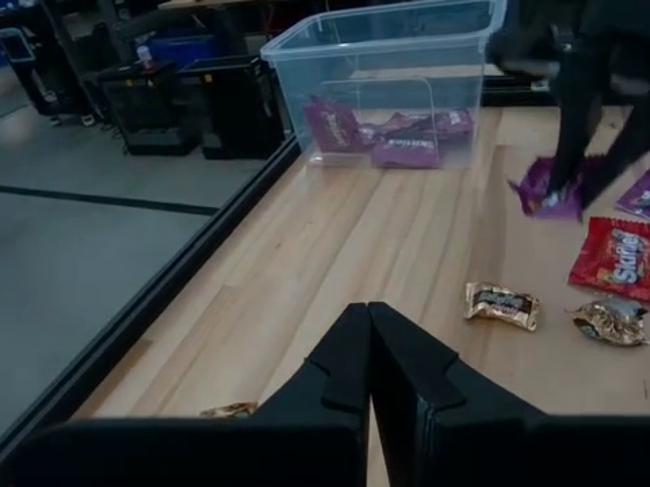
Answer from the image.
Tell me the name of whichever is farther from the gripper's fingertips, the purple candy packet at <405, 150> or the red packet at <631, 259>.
purple candy packet

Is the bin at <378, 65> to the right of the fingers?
yep

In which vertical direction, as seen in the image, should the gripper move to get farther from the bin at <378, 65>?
down

